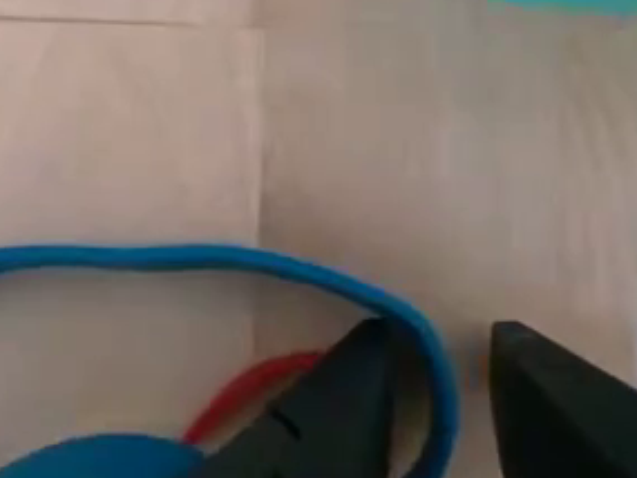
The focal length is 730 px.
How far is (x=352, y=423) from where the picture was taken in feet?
0.237

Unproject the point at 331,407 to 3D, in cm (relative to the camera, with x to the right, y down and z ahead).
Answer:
(0.2, 1.8, 7.6)

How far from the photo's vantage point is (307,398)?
0.258 feet

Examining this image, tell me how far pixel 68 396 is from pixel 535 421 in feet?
0.209

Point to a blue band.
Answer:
[52,257]

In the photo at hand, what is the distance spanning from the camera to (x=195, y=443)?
0.103 meters

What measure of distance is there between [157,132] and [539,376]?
0.200 ft

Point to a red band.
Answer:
(246, 392)

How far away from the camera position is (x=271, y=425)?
72 mm

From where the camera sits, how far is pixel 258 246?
10.2 centimetres

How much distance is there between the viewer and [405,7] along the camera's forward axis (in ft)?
0.338

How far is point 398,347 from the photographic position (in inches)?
3.96

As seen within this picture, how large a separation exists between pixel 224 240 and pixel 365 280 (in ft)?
0.067

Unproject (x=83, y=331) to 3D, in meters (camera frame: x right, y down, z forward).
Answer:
(-0.033, 0.013, 0.104)

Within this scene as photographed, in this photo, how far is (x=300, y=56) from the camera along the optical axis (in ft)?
0.340
